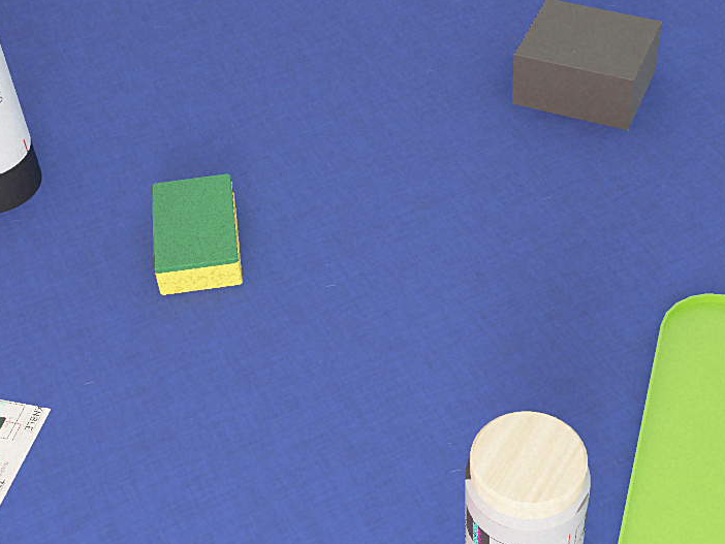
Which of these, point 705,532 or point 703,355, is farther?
point 703,355

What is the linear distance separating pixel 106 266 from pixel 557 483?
18.47 inches

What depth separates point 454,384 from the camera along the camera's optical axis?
35.87 inches

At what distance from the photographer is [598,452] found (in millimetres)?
864

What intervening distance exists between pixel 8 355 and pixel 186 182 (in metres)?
0.197

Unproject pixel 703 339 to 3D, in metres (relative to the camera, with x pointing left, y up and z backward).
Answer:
(-0.248, -0.049, -0.922)

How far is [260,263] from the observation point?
3.297 ft

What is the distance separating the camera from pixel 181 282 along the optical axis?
3.208 ft

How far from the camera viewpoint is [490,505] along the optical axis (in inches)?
26.97

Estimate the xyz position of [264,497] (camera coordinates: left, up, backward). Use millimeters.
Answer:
(65, -151, -855)

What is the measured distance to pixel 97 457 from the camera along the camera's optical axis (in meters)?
0.885

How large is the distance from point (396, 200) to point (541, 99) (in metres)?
0.168

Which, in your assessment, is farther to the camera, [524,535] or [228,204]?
[228,204]

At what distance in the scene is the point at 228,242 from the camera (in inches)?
38.58

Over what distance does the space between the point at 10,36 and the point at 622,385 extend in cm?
69.5

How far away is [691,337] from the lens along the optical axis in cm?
92.4
